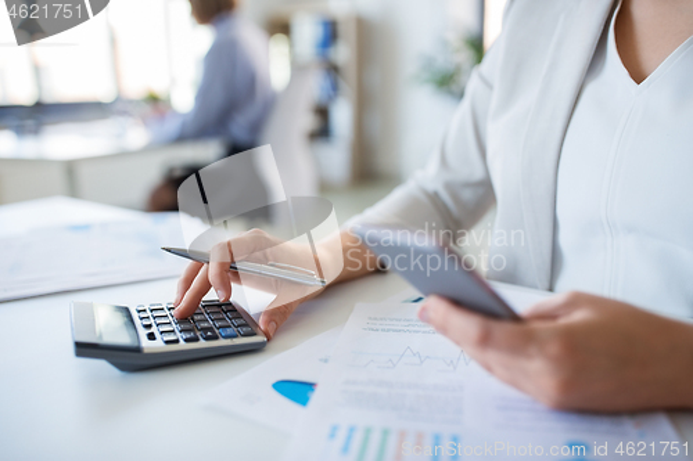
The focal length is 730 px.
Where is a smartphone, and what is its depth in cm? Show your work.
Pixel: (434, 269)
Edges: (361, 226), (519, 317)
Span in pixels = √((519 − 361)² + (317 − 226)²) = 182 px
Physical span ≈ 11.0 cm
Depth = focal length × physical span ÷ span in pixels = 730 × 11.0 ÷ 182 = 44.1 cm
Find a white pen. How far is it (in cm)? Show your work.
Pixel: (258, 267)
Edges: (161, 248), (326, 283)
Span in pixels = √((326 − 161)² + (283 − 248)²) = 169 px
Physical span ≈ 14.5 cm
Depth = focal length × physical span ÷ span in pixels = 730 × 14.5 ÷ 169 = 62.6 cm
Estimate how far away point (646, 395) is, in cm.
46.5
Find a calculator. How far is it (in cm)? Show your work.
Pixel: (161, 332)
Edges: (72, 334), (262, 332)
Span in pixels = √((262 − 72)² + (334 − 332)²) = 190 px
Physical span ≈ 14.8 cm
Depth = focal length × physical span ÷ span in pixels = 730 × 14.8 ÷ 190 = 56.9 cm
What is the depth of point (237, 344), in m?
0.567
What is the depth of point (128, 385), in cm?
53.2
